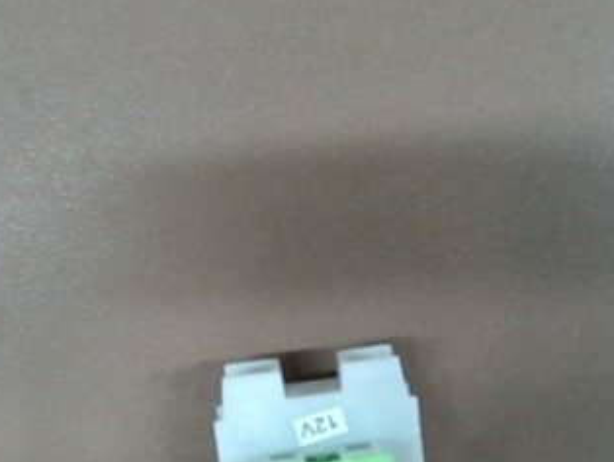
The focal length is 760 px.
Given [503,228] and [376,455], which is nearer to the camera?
[376,455]

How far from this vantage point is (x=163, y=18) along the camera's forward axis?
153 mm

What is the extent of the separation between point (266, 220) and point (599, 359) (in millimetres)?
76

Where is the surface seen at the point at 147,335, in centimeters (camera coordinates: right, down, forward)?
(-3.3, 2.2, 15.5)

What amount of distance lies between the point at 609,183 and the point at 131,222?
98 millimetres

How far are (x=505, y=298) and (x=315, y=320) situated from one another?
4.0 centimetres

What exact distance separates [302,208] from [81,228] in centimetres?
4.5

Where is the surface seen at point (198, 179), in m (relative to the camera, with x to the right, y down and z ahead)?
(-0.022, -0.010, 0.154)

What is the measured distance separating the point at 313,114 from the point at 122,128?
0.127 ft

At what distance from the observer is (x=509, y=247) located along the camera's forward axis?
0.16m

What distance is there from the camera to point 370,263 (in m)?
0.16

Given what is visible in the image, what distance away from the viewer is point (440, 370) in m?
0.16

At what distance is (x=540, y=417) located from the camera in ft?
0.52

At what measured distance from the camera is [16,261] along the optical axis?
15.3 centimetres

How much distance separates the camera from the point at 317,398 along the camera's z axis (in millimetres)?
140

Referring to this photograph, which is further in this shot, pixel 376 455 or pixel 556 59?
pixel 556 59

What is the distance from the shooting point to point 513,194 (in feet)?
0.52

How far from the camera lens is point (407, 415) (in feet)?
0.46

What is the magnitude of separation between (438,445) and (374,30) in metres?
0.09

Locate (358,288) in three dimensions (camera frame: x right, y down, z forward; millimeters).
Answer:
(11, 12, 157)
